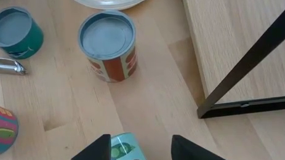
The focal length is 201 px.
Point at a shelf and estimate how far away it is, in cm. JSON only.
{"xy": [247, 40], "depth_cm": 20.9}
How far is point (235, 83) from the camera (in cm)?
13.7
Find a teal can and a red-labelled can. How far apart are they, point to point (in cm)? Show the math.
Teal can: pixel (15, 31), depth ≈ 26.8 cm
Red-labelled can: pixel (107, 43), depth ≈ 21.6 cm
Difference in the image plane ≈ 13.4 cm
Depth difference = 26.8 - 21.6 = 5.2 cm
Straight-line distance = sqrt(difference in the image plane^2 + depth difference^2) = sqrt(13.4^2 + 5.2^2) = 14.4 cm
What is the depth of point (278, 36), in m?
0.09
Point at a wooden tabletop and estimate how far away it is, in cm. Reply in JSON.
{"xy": [161, 108], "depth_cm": 24.3}
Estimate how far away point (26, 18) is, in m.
0.27
